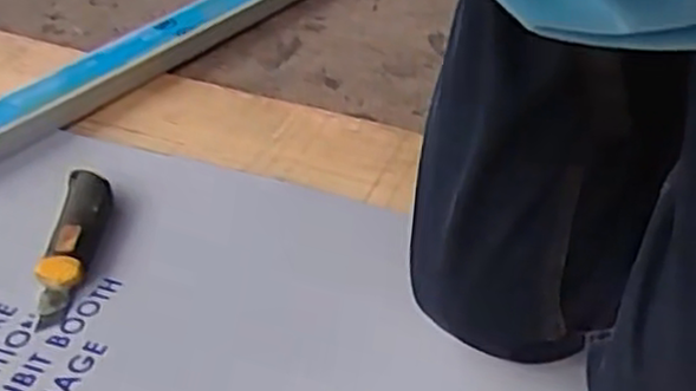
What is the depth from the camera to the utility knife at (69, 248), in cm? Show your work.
Edge pixels: (97, 174), (41, 329)
True size across the view ≈ 12.2 cm
Size in pixels = √((97 - 41)² + (329 - 174)²) = 165 px
Focal length ≈ 850 px
Depth = focal length × true size / size in pixels = 850 × 12.2 / 165 = 62.8 cm
